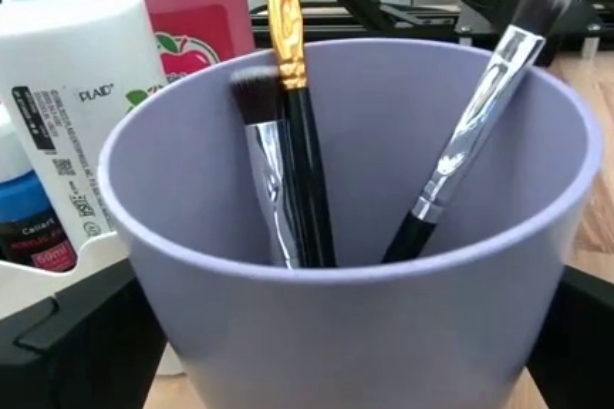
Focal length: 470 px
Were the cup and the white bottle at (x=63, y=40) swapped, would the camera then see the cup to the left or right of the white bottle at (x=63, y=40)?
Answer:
left
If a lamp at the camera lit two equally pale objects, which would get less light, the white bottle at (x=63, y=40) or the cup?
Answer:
the white bottle
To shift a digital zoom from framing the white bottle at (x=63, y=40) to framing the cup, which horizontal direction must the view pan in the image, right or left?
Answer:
right
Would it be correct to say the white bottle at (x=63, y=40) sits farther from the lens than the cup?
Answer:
yes
